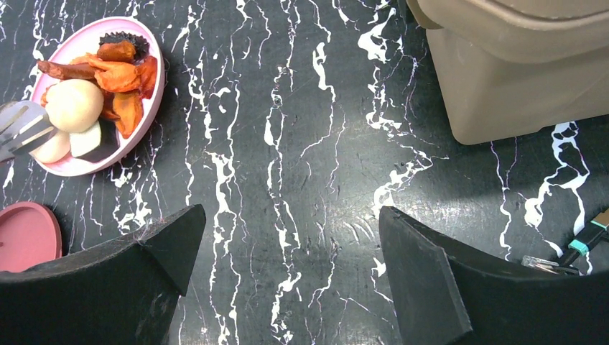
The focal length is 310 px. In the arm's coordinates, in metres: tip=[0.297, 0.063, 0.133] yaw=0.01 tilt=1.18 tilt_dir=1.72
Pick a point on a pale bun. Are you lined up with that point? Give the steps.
Pale bun: pixel (73, 104)
Where the gripper would land, going straight down: (341, 235)
Error right in the image ≈ -0.257 m
Error up in the image ≈ 0.135 m
Image right, in the arm's axes = (cos(yaw), sin(yaw)) = (cos(0.01), sin(0.01)) = (1.000, 0.010)
Image up, in the arm's axes = (-sin(yaw), cos(yaw)) = (-0.010, 1.000)
Move = error right × image right + error up × image up = -0.257 × (1.000, 0.010) + 0.135 × (-0.010, 1.000) = (-0.258, 0.132) m
Goal = tip + move = (0.297, 0.063) + (-0.258, 0.132) = (0.039, 0.195) m
Length of the move = √((-0.258)² + 0.132²) = 0.290 m
Lined up (within 0.02 m)? 0.290 ≥ 0.02, so no
